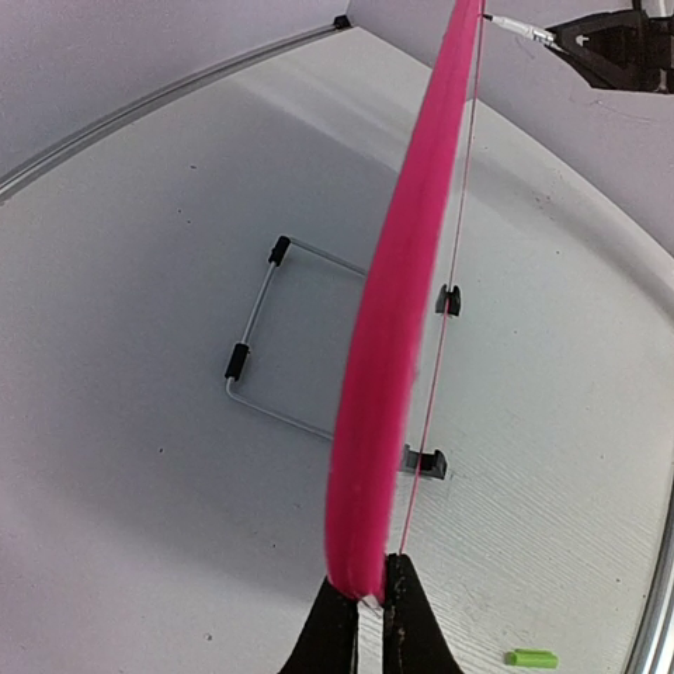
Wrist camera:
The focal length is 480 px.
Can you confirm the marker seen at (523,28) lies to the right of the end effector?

yes

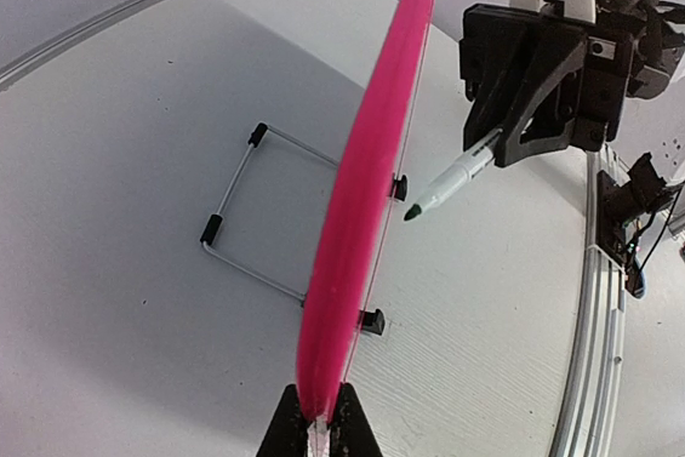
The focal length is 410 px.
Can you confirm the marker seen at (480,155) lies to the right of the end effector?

yes

